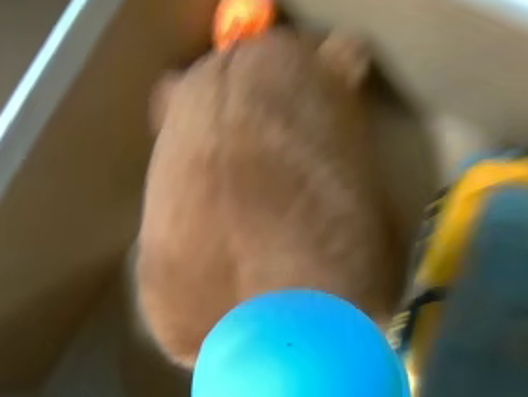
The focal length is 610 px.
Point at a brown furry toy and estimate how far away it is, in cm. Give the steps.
Pixel: (268, 220)
Edges: (143, 212), (374, 174)
Apparent size = √((374 − 143)² + (212 − 174)²) = 234 px
Physical size ≈ 6.9 cm
Distance = focal length × physical size ÷ apparent size = 610 × 6.9 ÷ 234 = 18.0 cm
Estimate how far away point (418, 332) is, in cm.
16.9
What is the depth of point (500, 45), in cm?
14.9
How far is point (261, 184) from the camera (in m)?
0.169
